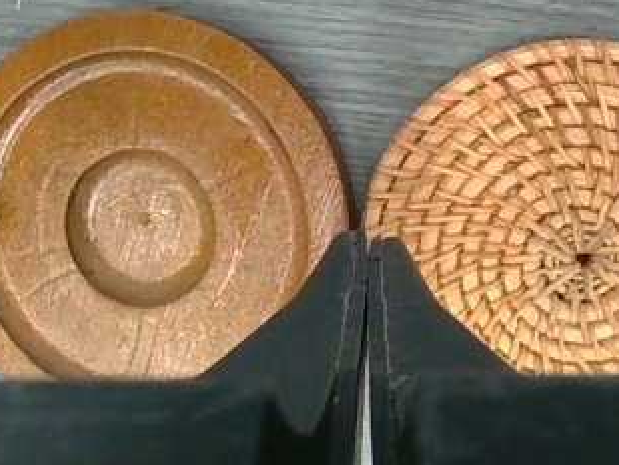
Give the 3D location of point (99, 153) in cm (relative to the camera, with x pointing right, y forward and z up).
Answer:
(-5.3, 20.4, 2.0)

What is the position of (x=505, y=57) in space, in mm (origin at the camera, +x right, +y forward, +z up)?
(46, 179, 41)

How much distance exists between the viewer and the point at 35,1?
0.685 feet

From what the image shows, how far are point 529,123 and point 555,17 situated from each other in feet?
0.087

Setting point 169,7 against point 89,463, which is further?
point 169,7

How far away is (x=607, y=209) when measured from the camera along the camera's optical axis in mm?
180

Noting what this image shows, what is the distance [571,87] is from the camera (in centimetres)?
17.7

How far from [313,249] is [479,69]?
59 millimetres

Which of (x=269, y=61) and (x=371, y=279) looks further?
(x=269, y=61)

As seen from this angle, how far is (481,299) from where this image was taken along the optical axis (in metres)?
0.190

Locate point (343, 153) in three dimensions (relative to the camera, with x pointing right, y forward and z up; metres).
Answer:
(0.009, 0.197, 0.020)

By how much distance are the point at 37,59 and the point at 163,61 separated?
3.3 cm

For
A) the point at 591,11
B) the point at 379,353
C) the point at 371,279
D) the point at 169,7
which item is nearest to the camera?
the point at 379,353

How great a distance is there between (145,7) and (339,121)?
0.192ft

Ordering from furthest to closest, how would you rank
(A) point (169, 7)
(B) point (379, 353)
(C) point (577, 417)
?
1. (A) point (169, 7)
2. (B) point (379, 353)
3. (C) point (577, 417)

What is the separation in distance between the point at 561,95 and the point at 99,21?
11.3cm

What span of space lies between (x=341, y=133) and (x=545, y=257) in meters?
0.058

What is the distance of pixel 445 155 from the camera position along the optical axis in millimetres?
187

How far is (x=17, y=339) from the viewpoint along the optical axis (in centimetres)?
21.5

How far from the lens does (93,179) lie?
0.677ft

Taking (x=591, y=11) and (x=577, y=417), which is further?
(x=591, y=11)

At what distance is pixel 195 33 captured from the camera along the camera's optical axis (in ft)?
0.619

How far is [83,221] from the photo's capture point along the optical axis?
21.0 centimetres
